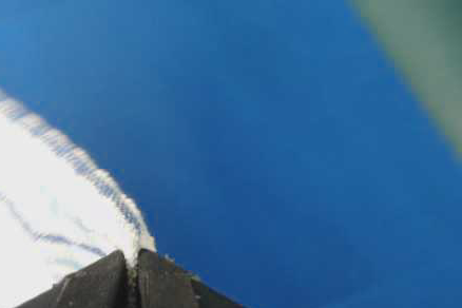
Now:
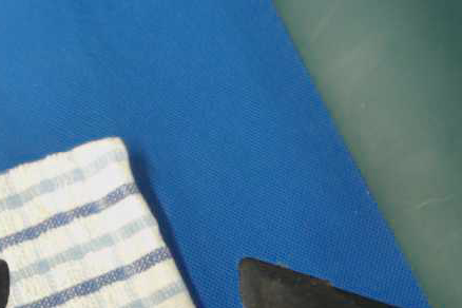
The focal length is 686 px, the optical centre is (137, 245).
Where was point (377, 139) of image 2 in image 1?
[401, 31]
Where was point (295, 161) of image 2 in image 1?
[343, 50]
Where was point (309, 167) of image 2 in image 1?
[353, 53]
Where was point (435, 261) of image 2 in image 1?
[446, 101]
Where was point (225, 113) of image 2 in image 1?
[292, 25]
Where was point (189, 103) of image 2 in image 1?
[267, 21]
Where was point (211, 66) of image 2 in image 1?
[282, 0]
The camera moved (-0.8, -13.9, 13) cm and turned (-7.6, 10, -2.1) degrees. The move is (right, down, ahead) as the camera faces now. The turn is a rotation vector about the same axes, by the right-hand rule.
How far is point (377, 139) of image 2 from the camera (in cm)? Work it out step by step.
Match in image 1: (401, 31)
Lens distortion: small
Corrected for the turn = (401, 31) rotated by (7.6, -10, 2.1) degrees = (289, -52)
Disparity in y = -52 - 139 = -191 px
Pixels from centre = -52 - 245 = -297 px
Depth = (focal length × move down - pixels from centre × move ahead) / disparity = (686 × (-13.9) - (-297) × 13) / (-191) = (-9535.4 - (-3861)) / (-191) = -5674.4 / (-191) = 29.7 cm
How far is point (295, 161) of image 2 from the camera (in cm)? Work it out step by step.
Match in image 1: (343, 50)
Lens distortion: small
Corrected for the turn = (343, 50) rotated by (7.6, -10, 2.1) degrees = (233, -38)
Disparity in y = -38 - 161 = -199 px
Pixels from centre = -38 - 245 = -283 px
Depth = (focal length × move down - pixels from centre × move ahead) / disparity = (686 × (-13.9) - (-283) × 13) / (-199) = (-9535.4 - (-3679)) / (-199) = -5856.4 / (-199) = 29.4 cm
